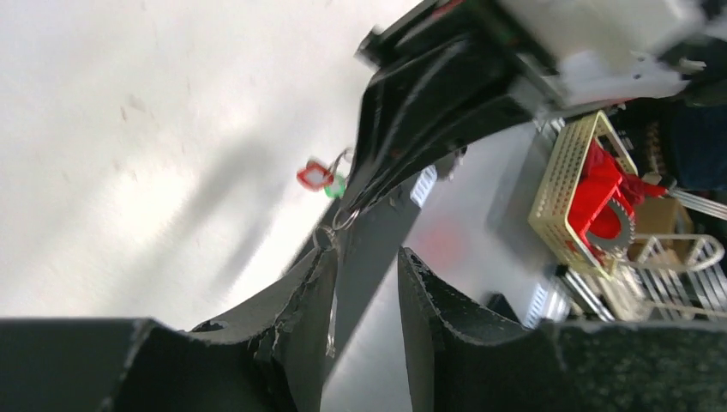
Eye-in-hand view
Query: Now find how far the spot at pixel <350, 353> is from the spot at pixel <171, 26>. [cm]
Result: 43.7 cm.
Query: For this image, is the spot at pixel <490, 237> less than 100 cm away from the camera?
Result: Yes.
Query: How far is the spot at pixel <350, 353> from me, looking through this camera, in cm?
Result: 48.4 cm.
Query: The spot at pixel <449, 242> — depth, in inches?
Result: 23.8 in.
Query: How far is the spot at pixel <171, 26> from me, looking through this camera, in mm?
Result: 398 mm.
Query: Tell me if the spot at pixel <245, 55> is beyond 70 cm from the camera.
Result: No.
